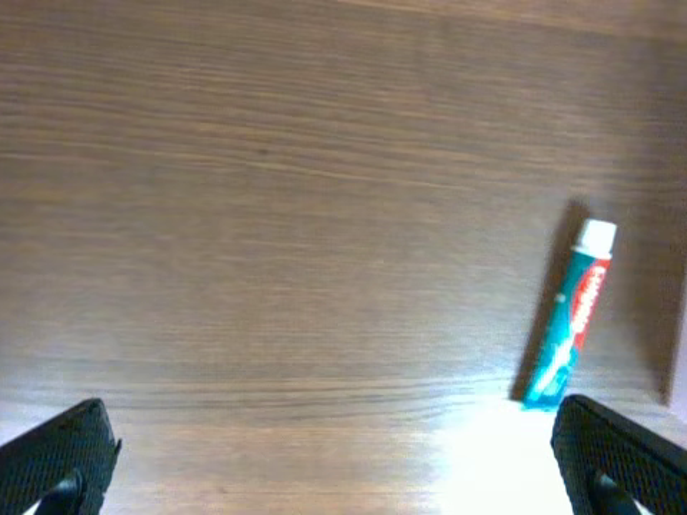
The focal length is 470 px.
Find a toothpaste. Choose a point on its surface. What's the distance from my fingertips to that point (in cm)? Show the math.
Where the fingertips would meet: at (334, 422), depth ≈ 9.5 cm
Toothpaste: at (577, 295), depth ≈ 31.2 cm
Ahead = object depth - fingertip depth = 31.2 - 9.5 = 21.7 cm
Right of the fingertips ≈ 16.2 cm
Down from the fingertips ≈ -0.9 cm
Distance = √(ahead² + right² + down²) = √(21.7² + 16.2² + (-0.9)²) = 27.1 cm
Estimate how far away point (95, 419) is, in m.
0.09
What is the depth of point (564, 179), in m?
0.31
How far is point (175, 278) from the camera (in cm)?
29.7
